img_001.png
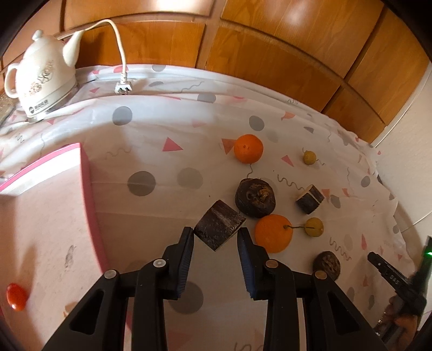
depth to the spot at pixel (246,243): 9.5 cm.
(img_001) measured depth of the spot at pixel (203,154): 20.9 cm.
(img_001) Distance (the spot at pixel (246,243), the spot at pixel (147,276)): 5.9 cm.
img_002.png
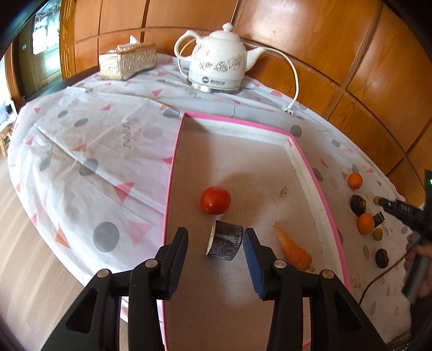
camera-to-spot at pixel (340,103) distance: 35.6 cm.
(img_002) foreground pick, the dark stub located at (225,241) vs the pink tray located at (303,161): The dark stub.
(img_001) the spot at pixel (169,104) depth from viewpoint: 21.8 cm.
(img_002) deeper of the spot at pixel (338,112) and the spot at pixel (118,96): The spot at pixel (338,112).
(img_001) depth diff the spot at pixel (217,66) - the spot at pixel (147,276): 24.0 cm.
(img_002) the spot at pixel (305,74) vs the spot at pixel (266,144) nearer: The spot at pixel (266,144).
